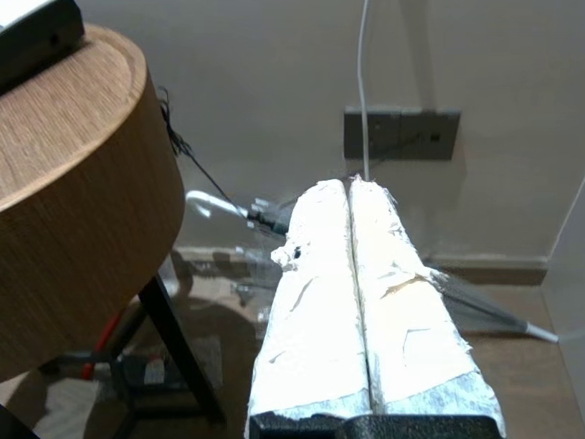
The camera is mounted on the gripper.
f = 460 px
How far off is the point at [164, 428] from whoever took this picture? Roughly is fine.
32 inches.
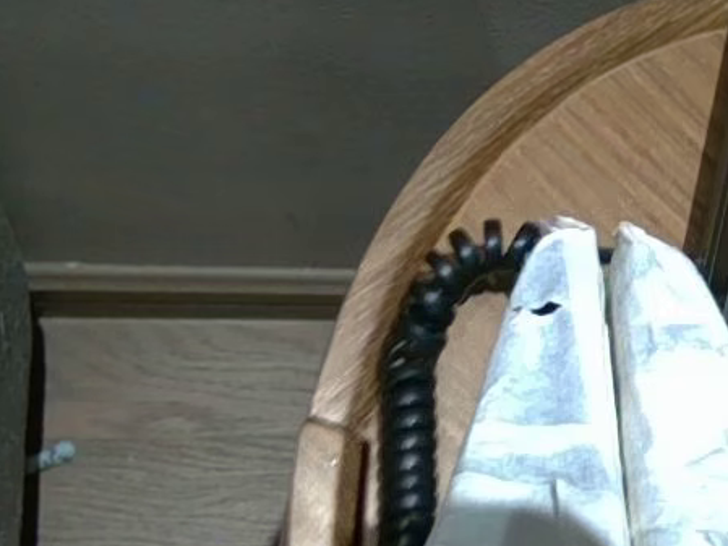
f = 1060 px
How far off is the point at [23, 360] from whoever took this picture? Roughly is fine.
29 inches.
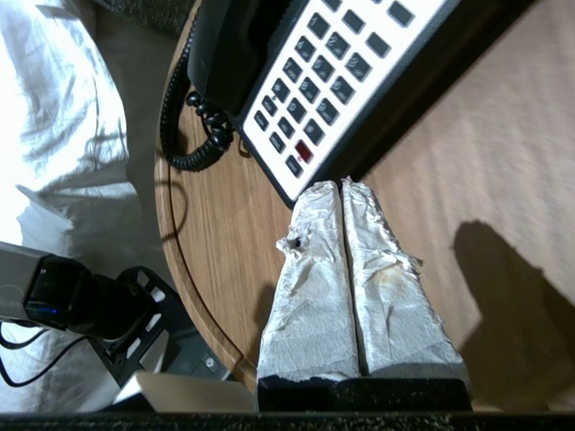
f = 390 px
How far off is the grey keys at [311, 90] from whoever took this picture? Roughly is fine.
9 inches.
